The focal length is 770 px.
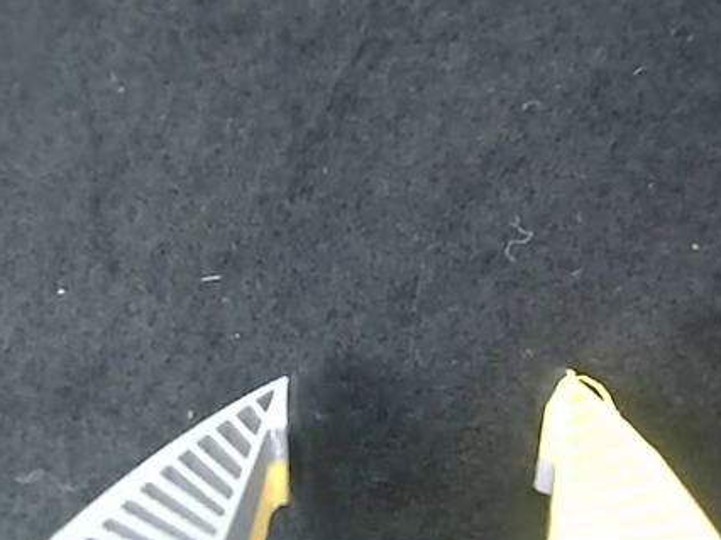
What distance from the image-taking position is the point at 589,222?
0.446ft

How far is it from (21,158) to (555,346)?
0.10 meters

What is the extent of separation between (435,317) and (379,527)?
0.04m

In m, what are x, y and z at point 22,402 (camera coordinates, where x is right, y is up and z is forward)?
(-0.064, -0.025, 0.144)

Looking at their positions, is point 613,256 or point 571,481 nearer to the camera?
point 571,481

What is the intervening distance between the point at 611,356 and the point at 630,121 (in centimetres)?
4.1

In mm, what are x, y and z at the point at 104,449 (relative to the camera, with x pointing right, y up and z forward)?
(-48, -34, 143)

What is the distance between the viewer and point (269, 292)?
140mm

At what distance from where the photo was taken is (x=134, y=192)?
0.14m

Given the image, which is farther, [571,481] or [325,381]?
[325,381]

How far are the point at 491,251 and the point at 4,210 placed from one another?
9.1cm

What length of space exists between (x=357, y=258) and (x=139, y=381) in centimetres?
4.7

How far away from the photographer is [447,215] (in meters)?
0.14

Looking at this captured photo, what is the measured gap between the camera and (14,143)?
0.14 meters

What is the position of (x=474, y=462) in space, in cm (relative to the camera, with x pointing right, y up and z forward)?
(2.0, -3.5, 13.8)

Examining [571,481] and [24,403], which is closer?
[571,481]

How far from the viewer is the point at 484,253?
137mm

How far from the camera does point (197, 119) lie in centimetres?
14.1

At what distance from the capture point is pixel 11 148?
143mm

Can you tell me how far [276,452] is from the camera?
11.2cm
